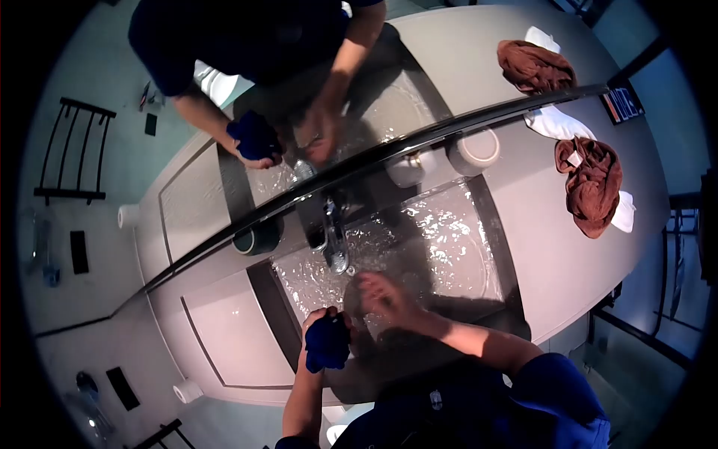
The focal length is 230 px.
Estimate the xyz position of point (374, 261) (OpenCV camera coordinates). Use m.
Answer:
(0.020, 0.092, 0.596)

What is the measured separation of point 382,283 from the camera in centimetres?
43.2

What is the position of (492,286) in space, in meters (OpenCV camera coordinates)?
(0.344, 0.162, 0.544)

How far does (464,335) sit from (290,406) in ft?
1.164

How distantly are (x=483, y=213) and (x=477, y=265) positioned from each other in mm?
143

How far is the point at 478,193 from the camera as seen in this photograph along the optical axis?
0.483 m

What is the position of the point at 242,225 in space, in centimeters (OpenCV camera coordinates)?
(-12.7, -0.1, 21.1)

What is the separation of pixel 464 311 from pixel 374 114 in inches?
23.70

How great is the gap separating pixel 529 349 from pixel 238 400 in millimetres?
879

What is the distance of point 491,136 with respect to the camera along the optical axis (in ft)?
1.040

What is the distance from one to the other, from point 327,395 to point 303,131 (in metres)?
0.622

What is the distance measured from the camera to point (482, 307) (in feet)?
1.822

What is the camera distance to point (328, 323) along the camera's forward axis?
0.409 metres

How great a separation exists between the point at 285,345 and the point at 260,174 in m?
0.556

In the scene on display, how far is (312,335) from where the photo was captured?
0.398 metres

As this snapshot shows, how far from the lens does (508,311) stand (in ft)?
1.624

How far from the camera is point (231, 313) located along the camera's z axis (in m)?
0.529

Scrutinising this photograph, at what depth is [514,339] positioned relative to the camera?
0.978 feet
